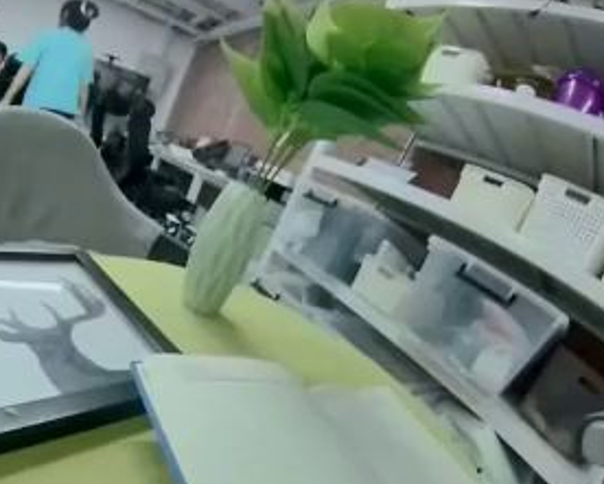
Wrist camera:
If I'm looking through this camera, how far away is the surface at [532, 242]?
Roughly 95.1 cm
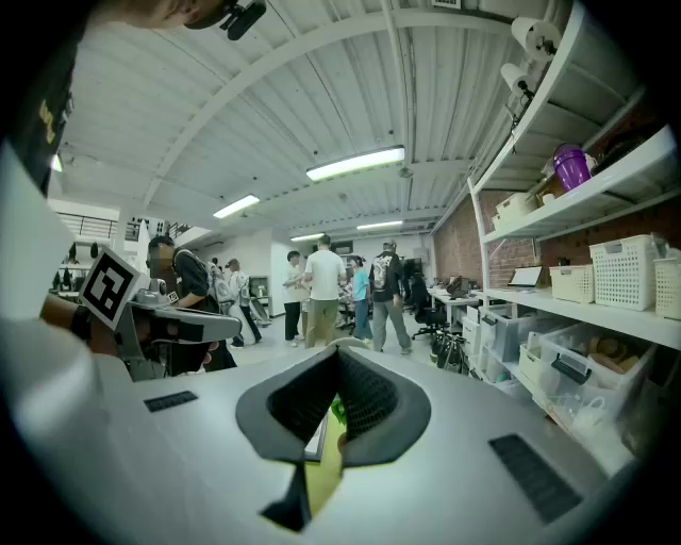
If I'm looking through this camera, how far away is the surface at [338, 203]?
Roughly 359.8 cm
